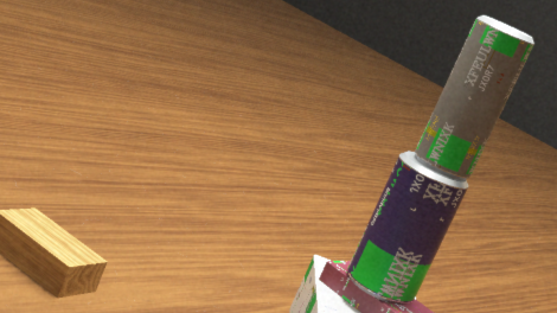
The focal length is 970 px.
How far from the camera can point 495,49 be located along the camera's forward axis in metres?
0.782

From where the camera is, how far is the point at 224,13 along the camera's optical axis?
8.968 feet

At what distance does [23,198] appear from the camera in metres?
0.994

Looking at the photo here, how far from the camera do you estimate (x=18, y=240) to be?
33.58 inches

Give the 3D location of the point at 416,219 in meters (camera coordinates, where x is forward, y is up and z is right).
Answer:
(0.814, -0.054, 0.117)

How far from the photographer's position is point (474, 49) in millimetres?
792

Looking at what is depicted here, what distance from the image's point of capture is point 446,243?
1449 millimetres

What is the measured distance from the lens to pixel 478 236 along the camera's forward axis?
1564 millimetres

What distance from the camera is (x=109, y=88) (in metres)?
1.514

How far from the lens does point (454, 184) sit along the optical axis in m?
0.810
